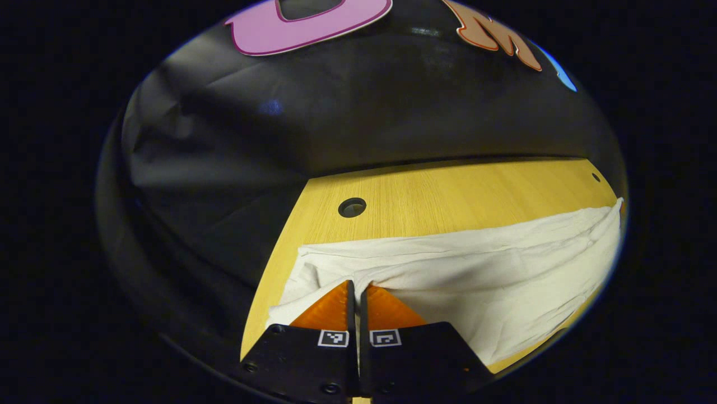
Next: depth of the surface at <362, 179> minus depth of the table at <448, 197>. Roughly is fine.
About 0.12 meters further away.
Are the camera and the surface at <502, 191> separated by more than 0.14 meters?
Yes.
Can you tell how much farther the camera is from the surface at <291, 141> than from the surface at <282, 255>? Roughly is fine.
By about 0.08 meters.
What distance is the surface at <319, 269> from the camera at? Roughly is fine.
Approximately 0.23 meters.
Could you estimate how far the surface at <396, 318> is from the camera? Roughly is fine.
The depth is 0.08 meters.
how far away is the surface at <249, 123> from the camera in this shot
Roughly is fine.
The depth is 0.31 meters.
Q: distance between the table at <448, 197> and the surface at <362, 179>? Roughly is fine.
Approximately 0.20 meters.
